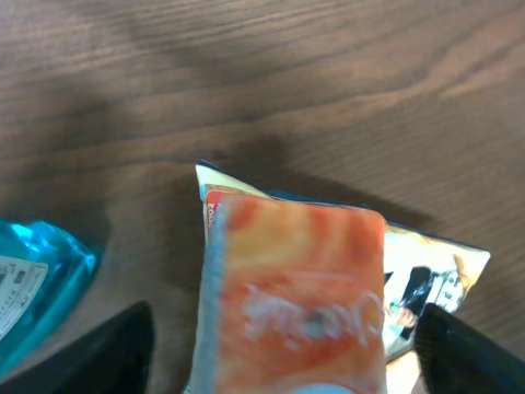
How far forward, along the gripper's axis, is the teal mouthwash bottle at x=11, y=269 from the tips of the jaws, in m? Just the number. 0.017
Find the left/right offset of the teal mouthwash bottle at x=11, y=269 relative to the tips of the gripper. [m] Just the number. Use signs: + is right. -0.083
